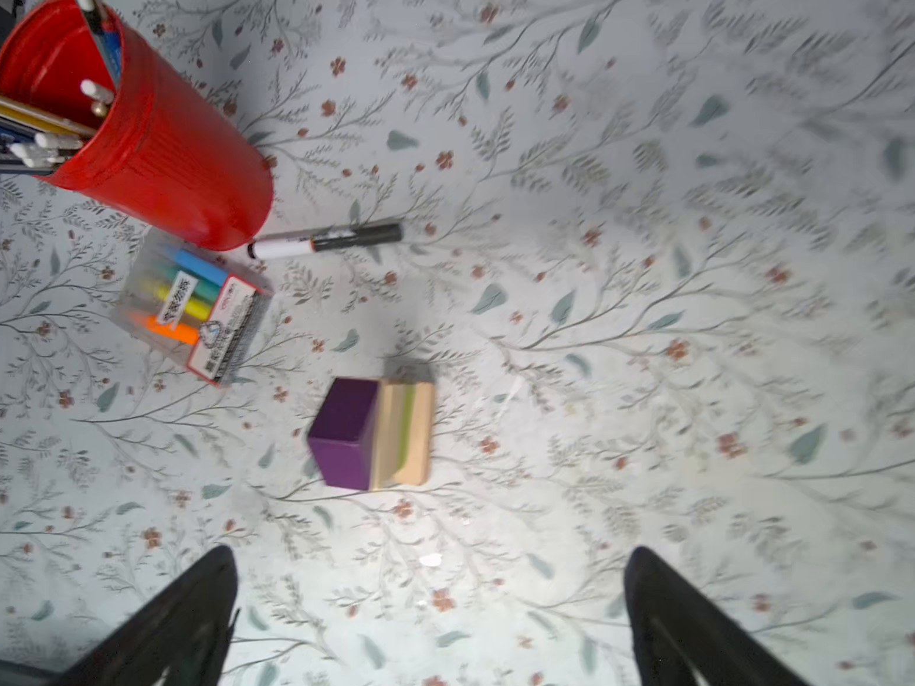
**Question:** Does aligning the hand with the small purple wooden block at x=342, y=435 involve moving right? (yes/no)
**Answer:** No

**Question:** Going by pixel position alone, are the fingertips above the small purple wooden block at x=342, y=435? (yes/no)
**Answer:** No

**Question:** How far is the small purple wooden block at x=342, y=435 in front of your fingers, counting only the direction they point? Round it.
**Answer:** ~4 inches

